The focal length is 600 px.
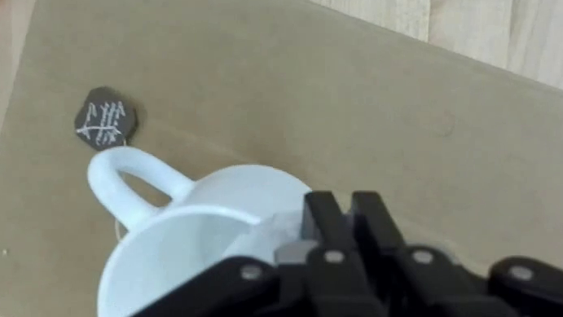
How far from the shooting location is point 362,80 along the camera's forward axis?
26.3 cm

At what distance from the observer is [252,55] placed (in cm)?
26.7

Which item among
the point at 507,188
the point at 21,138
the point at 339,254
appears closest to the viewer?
the point at 339,254

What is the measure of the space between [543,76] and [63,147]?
25.6 centimetres

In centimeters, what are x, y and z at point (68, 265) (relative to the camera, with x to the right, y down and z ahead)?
(-10.8, 5.4, 29.4)

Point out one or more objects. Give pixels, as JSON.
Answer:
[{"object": "tea bag", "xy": [274, 235]}]

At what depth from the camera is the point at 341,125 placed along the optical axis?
26.7 cm

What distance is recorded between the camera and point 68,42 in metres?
0.28

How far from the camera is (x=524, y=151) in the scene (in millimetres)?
261

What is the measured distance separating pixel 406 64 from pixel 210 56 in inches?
3.38

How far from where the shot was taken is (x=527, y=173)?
0.860 feet

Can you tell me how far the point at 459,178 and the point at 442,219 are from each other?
19 mm

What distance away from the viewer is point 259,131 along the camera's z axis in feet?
0.89

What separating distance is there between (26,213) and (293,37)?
0.16 metres

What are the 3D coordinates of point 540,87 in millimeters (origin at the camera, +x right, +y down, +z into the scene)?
(107, -29, 257)

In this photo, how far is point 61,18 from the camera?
0.28 metres

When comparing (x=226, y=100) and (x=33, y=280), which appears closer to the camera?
(x=226, y=100)

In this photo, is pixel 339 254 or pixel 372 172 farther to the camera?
pixel 372 172
